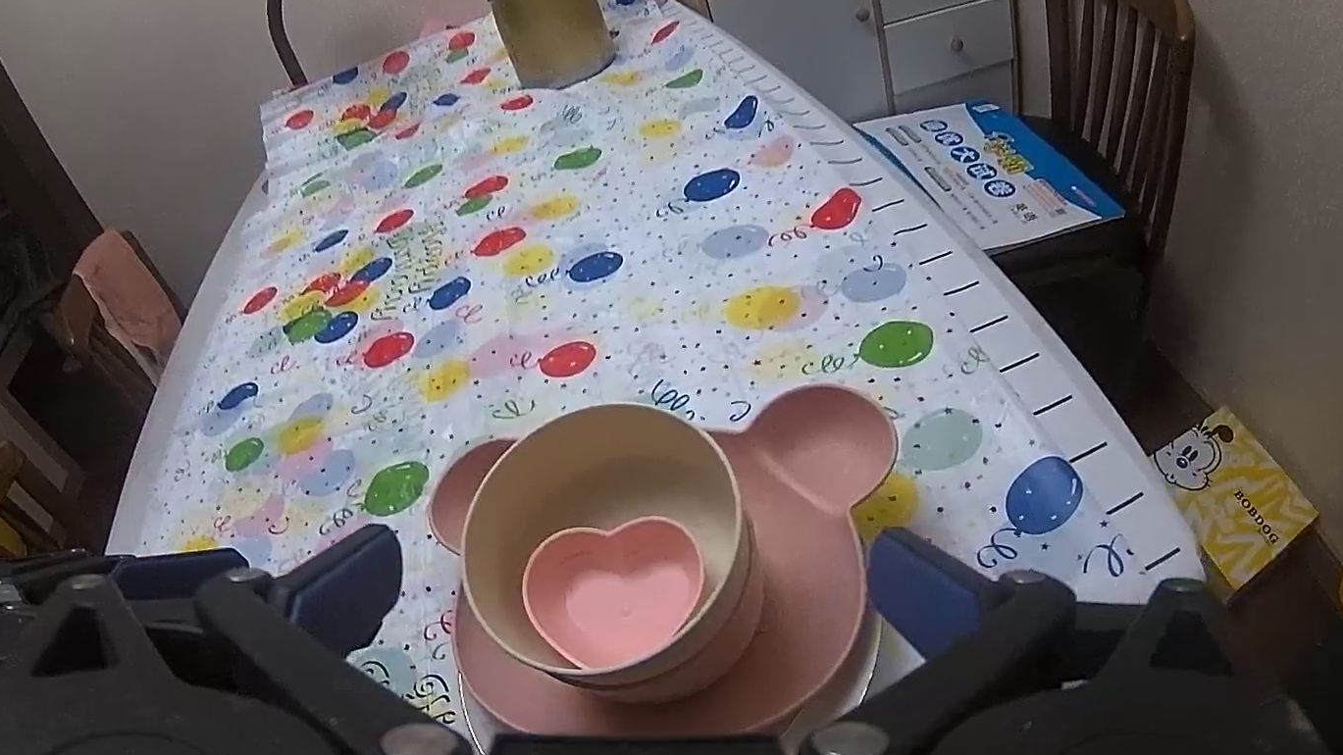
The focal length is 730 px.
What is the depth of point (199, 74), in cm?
112.8
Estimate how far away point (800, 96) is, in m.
0.70
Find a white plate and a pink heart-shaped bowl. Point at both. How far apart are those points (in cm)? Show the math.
White plate: pixel (860, 665), depth ≈ 26.8 cm
Pink heart-shaped bowl: pixel (613, 593), depth ≈ 29.2 cm
Offset across the image ≈ 10.4 cm
Depth offset = 29.2 - 26.8 = 2.4 cm
Distance = √(offset across the image² + depth offset²) = √(10.4² + 2.4²) = 10.7 cm
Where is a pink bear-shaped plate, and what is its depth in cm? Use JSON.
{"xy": [825, 455], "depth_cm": 33.9}
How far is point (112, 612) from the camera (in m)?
0.07
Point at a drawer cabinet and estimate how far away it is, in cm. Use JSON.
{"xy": [889, 9], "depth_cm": 105.6}
